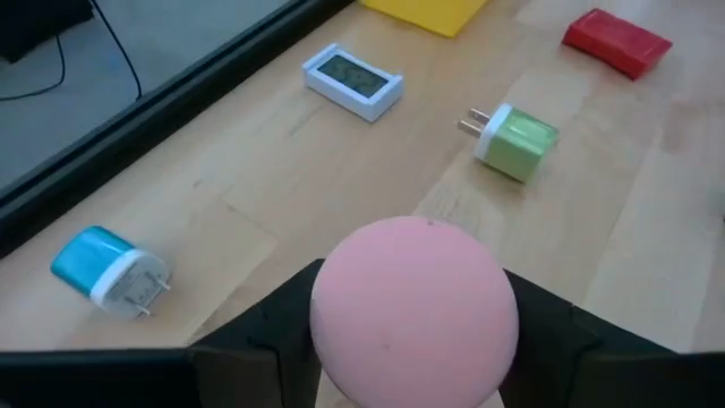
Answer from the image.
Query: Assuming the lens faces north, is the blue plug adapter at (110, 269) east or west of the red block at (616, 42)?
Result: west
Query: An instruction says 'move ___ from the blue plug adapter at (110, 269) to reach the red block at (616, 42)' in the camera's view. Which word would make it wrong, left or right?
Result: left
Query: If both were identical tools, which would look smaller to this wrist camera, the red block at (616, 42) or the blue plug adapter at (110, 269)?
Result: the red block
